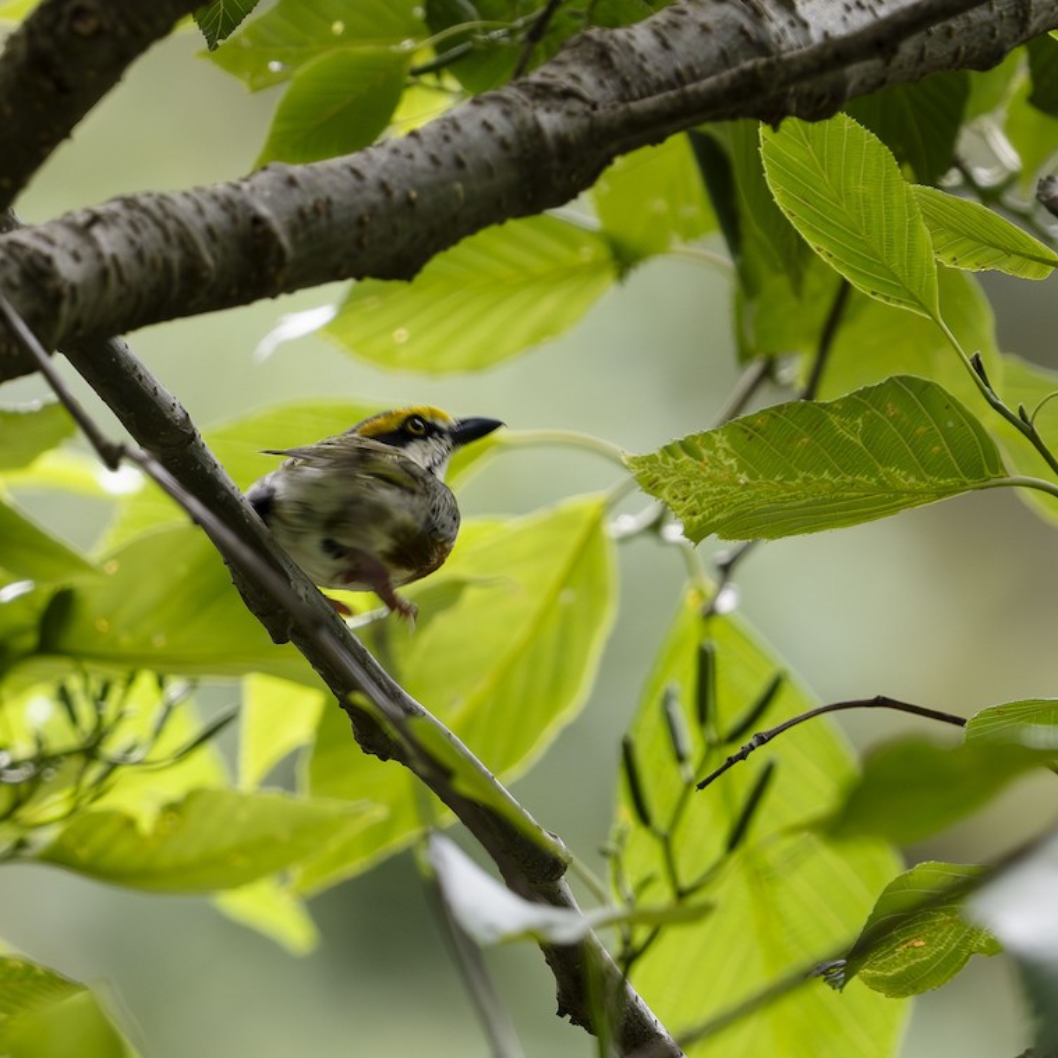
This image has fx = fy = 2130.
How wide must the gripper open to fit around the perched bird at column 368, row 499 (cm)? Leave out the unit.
5.4
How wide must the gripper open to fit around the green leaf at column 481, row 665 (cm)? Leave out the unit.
4.5
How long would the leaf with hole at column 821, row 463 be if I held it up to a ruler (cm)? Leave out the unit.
5.6
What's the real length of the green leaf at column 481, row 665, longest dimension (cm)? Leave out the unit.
11.2
